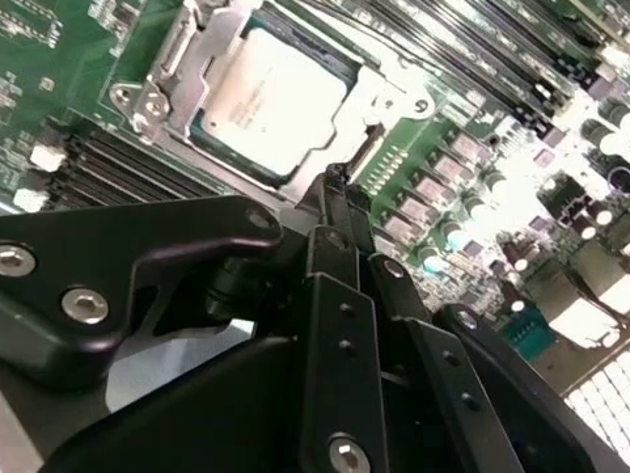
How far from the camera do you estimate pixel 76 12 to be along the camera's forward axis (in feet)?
0.567

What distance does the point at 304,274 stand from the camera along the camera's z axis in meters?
0.107

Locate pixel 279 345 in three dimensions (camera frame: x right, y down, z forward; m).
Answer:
(-0.006, 0.018, 0.087)

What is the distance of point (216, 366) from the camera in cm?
7.8

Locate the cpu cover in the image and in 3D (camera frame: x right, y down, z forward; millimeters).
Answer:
(383, 80), at (23, -54, 180)

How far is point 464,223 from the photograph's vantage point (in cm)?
21.8

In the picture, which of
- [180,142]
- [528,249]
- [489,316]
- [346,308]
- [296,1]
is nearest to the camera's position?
[346,308]

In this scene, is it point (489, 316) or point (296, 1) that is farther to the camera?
point (489, 316)

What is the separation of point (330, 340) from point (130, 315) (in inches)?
1.23

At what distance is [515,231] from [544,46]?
0.076 meters

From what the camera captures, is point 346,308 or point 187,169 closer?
point 346,308

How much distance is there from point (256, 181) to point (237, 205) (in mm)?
90

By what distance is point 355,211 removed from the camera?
15.1 cm

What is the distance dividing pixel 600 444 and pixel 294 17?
0.483 ft

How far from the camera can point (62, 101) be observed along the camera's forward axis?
0.188 meters

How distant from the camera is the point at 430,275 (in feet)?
0.760

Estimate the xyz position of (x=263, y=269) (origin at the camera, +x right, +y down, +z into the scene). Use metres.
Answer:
(-0.011, 0.007, 0.109)

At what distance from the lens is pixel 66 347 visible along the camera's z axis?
0.064m
